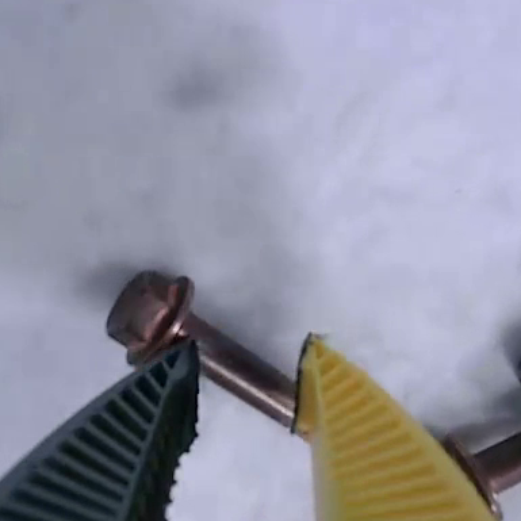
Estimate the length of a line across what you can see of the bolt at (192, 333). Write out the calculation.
Physical size ≈ 3.8 cm
Endpoints: (115, 302), (275, 368)
Size in pixels = √((275 - 115)² + (368 - 302)²) = 173 px
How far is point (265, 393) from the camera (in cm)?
13.0
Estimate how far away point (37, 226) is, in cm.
12.1
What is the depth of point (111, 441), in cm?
9.6
